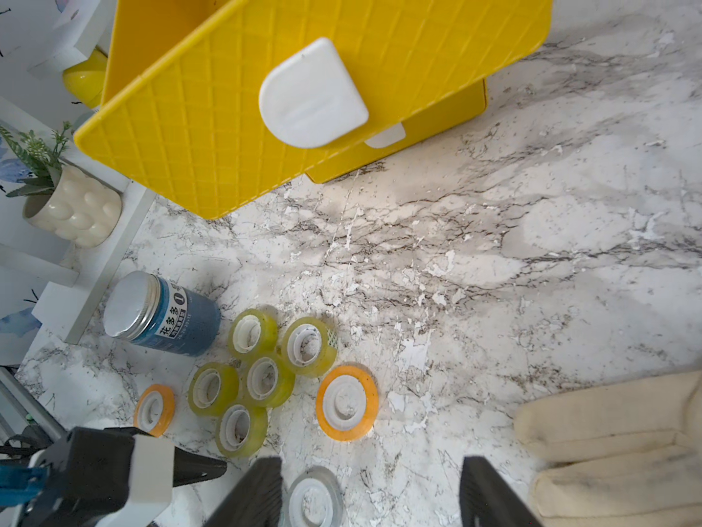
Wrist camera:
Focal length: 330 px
| EE-frame delta to the colourless roll (inches) | left 1, down 6, forward 4 |
| the blue-grey jar from gripper fingertips (inches) | 11 |
| jaw tips to the cream glove forward along the gripper's axis (inches) | 2 |
| the cream glove lateral side vs the fingertips | right |
